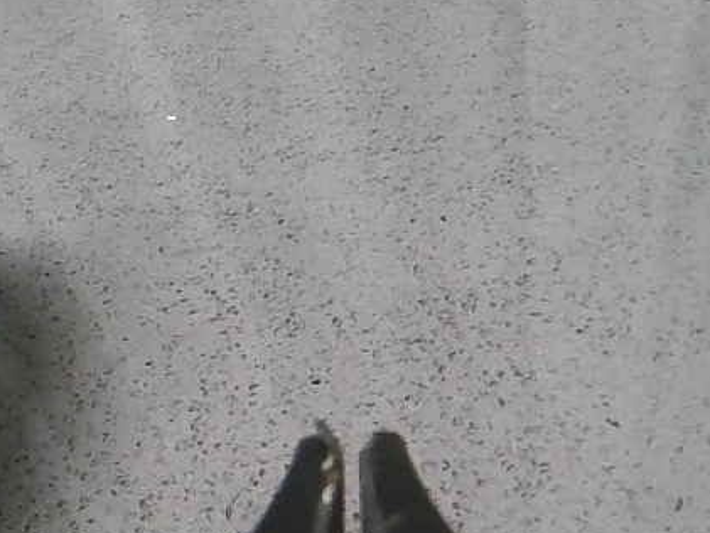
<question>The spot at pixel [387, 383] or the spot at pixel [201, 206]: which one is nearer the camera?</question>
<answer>spot at pixel [387, 383]</answer>
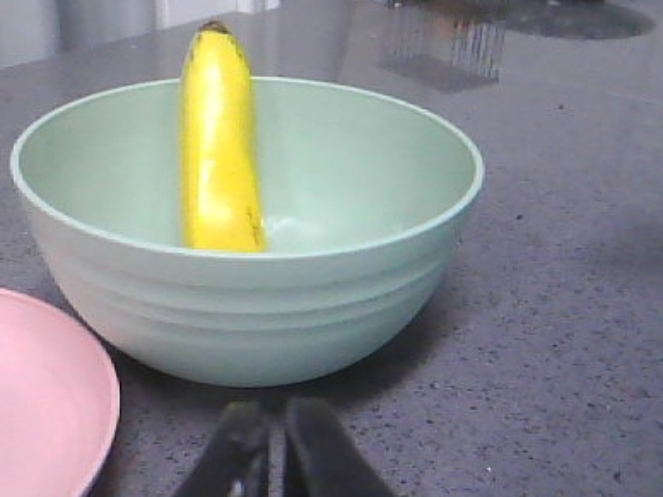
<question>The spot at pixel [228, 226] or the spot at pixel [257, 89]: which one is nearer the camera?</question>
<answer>spot at pixel [228, 226]</answer>
